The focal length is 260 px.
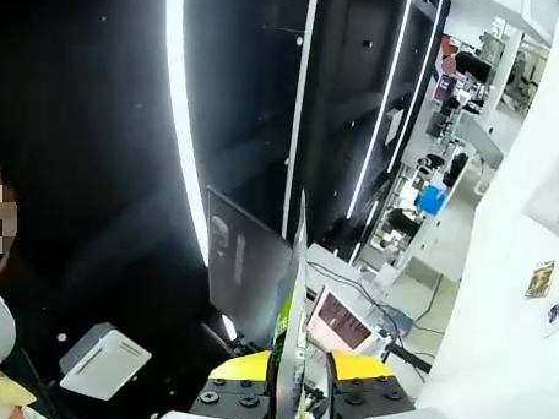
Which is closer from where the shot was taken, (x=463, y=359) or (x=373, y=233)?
(x=463, y=359)

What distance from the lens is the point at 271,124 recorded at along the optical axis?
9.433 ft

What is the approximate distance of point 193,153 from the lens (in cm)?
189.2

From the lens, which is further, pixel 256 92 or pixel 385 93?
pixel 385 93

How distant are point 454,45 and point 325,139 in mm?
4069

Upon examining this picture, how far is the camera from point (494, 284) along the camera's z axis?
1.351 ft

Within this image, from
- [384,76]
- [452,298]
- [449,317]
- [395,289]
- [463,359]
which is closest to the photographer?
[463,359]

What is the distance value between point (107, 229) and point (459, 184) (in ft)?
11.378

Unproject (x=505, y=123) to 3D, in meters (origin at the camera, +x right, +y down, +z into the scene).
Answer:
(1.846, -0.810, 1.463)

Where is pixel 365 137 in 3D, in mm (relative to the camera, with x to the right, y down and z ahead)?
(1620, -1409, 4656)

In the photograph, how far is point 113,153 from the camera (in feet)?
5.707

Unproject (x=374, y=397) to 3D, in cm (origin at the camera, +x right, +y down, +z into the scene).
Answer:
(2.9, 5.8, 6.1)

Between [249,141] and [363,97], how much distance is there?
2367mm

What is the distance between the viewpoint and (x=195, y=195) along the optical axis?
6.849 feet

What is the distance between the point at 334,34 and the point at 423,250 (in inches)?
113.92

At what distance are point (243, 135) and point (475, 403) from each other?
2.762 m

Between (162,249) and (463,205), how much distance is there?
10.372ft

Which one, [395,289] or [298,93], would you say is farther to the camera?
[395,289]

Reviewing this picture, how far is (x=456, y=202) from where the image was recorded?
7.276 feet

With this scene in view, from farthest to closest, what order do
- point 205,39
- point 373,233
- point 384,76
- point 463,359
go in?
point 373,233, point 384,76, point 205,39, point 463,359

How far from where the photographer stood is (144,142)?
1.912 meters

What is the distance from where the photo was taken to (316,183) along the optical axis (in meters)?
4.187

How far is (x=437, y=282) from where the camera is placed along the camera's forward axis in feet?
10.596
